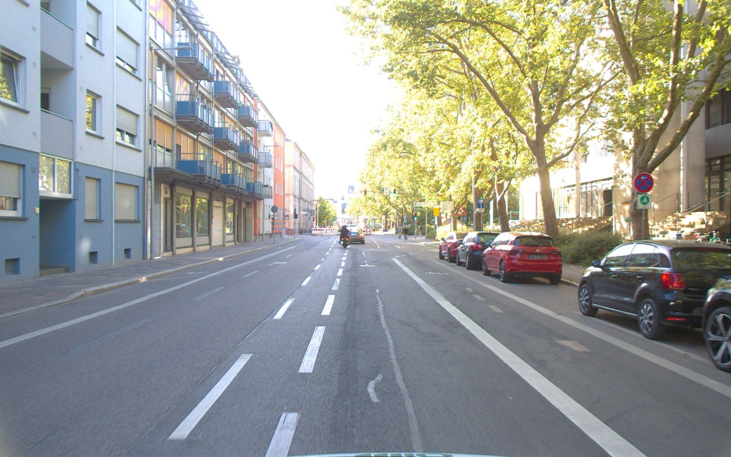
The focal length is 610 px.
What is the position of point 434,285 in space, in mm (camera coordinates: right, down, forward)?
(1723, 1591, 16824)

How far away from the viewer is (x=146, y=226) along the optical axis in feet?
83.9

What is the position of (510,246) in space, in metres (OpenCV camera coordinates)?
(4.22, 0.62, 18.67)

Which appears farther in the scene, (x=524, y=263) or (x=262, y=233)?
(x=262, y=233)

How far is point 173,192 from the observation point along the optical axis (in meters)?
30.1

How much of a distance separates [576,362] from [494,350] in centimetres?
102

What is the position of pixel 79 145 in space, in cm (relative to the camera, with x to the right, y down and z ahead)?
(-935, -242, 1970)

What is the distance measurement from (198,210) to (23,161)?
2201cm

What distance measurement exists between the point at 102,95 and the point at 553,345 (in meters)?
18.6

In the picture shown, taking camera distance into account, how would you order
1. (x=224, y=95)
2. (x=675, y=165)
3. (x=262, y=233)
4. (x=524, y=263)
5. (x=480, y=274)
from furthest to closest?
(x=262, y=233) → (x=224, y=95) → (x=675, y=165) → (x=480, y=274) → (x=524, y=263)

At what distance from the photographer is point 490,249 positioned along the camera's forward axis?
20778 millimetres

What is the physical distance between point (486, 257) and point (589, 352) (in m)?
13.7

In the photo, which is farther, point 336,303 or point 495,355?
point 336,303

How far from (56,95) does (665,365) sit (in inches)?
752

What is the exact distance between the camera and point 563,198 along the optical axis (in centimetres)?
6377

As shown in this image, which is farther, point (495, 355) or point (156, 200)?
point (156, 200)

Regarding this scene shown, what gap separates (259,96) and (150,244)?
30.5m

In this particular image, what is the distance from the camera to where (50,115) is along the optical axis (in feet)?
64.1

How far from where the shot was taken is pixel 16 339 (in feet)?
29.2

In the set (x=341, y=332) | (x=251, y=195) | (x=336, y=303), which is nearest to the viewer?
(x=341, y=332)

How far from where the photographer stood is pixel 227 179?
127 feet

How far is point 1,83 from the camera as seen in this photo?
1544cm

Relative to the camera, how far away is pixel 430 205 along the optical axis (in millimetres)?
67658
